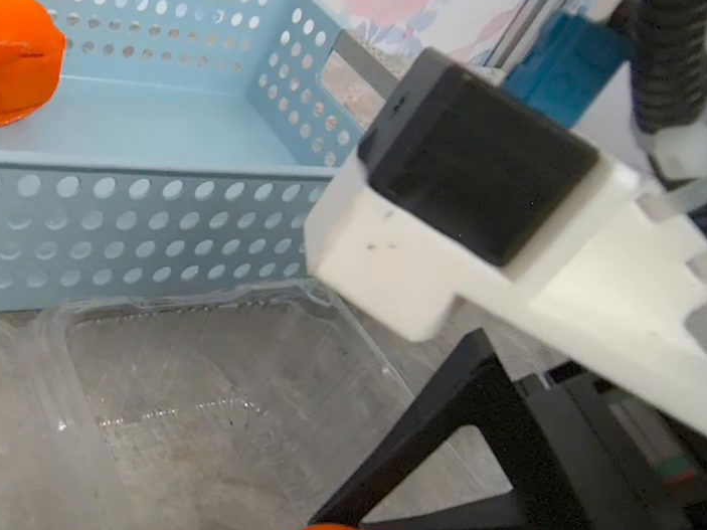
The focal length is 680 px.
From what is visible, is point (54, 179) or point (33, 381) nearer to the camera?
point (54, 179)

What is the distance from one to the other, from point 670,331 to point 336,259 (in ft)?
0.183

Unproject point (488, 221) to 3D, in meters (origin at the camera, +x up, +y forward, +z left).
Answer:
(0.007, 0.125, -0.020)

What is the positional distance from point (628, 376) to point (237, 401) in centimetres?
19.1

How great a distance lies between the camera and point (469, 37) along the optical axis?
35.45 inches

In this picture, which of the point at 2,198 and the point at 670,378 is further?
the point at 2,198

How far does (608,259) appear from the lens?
5.13 inches

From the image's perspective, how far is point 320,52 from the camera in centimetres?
46.8

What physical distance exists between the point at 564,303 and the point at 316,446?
196 millimetres

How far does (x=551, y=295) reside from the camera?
129 mm

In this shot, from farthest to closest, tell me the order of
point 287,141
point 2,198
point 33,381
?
point 287,141
point 33,381
point 2,198

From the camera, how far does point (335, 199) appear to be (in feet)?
0.439

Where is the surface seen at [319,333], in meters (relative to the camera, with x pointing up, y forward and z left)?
(-0.033, 0.362, 0.020)

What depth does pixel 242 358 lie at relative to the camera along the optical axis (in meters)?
0.319

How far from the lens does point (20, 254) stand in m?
0.237

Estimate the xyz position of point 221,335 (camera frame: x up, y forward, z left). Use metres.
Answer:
(-0.032, 0.323, 0.062)

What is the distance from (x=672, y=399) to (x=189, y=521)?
16.6cm

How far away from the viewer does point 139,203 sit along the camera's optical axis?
9.99 inches

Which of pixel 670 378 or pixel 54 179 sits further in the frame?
pixel 54 179

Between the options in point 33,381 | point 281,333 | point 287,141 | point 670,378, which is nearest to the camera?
point 670,378

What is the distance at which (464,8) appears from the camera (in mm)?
859

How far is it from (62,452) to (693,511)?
0.593 feet

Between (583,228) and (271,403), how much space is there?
0.207 metres
